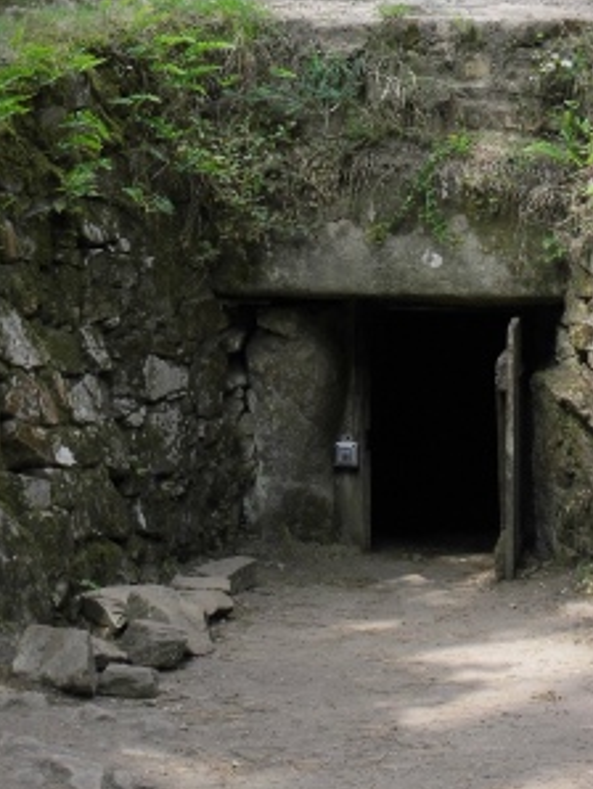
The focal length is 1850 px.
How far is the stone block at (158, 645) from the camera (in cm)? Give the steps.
Edges: (118, 639), (189, 655)
Actual size ≈ 31.3 cm
Size in pixels = √((189 − 118)² + (655 − 639)²) = 73 px
Depth = focal length × actual size / size in pixels = 1850 × 31.3 / 73 = 793.2 cm
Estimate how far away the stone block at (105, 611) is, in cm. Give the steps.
Edges: (77, 611), (126, 611)
Actual size ≈ 21.9 cm
Size in pixels = 126 − 77 = 49 px
Depth = focal length × actual size / size in pixels = 1850 × 21.9 / 49 = 826.8 cm
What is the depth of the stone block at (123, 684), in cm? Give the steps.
Edges: (97, 680), (158, 682)
Actual size ≈ 24.9 cm
Size in pixels = √((158 − 97)² + (682 − 680)²) = 61 px
Depth = focal length × actual size / size in pixels = 1850 × 24.9 / 61 = 755.2 cm
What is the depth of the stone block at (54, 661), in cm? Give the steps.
Edges: (11, 662), (95, 662)
Actual size ≈ 33.5 cm
Size in pixels = 95 − 11 = 84 px
Depth = focal length × actual size / size in pixels = 1850 × 33.5 / 84 = 737.8 cm
